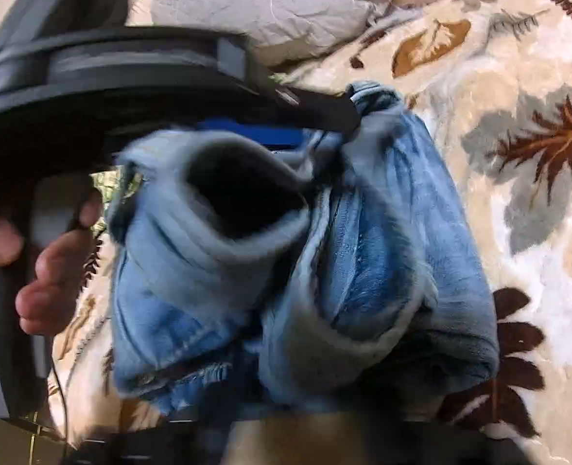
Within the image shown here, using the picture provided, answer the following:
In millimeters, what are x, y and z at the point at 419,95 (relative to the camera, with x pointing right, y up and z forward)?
(117, 129, 232)

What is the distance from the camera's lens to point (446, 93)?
6.92 inches

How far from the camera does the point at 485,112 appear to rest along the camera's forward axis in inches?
5.69

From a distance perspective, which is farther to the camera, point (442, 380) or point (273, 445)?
point (273, 445)

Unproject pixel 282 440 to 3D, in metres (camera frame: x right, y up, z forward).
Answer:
(-0.003, -0.109, 0.131)

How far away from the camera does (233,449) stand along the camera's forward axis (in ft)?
0.470

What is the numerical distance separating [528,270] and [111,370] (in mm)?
394

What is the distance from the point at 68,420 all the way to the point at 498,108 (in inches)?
25.82

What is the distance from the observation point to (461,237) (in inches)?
4.02

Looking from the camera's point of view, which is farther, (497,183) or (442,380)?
(497,183)

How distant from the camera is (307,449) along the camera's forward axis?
0.120m

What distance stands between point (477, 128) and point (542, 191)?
0.056 meters

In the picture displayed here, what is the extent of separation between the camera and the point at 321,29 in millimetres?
403

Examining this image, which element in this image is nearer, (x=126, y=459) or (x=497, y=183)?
(x=126, y=459)

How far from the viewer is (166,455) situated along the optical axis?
0.061 meters

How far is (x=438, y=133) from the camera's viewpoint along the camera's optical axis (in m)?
0.181

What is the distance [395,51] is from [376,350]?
38.7 cm
